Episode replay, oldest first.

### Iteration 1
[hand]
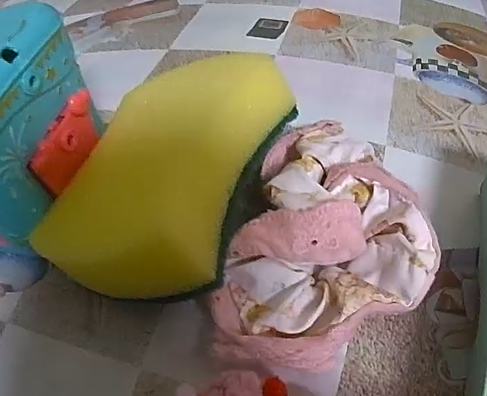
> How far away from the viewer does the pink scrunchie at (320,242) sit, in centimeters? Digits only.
12.9
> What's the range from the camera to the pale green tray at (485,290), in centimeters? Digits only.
11.7

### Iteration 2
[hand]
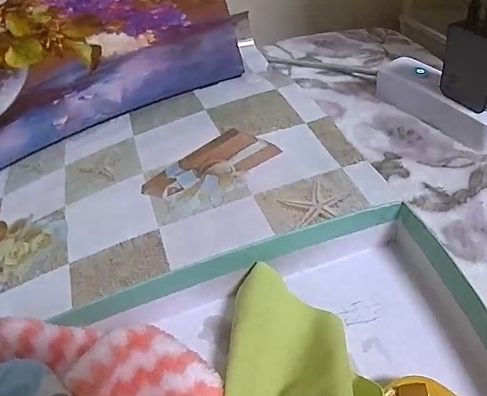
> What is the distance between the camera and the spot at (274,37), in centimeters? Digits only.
49.5
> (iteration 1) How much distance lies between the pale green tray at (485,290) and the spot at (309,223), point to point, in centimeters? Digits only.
6.1

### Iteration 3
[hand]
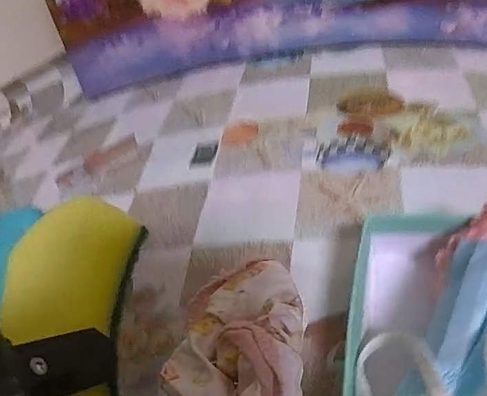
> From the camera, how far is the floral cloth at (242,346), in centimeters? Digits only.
11.8
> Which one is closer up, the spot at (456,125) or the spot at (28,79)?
spot at (456,125)
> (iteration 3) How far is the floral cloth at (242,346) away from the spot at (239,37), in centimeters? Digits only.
37.0
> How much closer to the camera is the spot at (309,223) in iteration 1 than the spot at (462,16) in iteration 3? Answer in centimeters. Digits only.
21.5
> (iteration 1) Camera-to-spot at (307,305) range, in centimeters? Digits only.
12.8
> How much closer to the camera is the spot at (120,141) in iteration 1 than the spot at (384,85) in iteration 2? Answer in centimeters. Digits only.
20.0
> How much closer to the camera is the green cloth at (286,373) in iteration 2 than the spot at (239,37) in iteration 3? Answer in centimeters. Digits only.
24.0
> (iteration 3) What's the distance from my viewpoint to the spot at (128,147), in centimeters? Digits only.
38.8
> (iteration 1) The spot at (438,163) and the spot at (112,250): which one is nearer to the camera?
spot at (112,250)
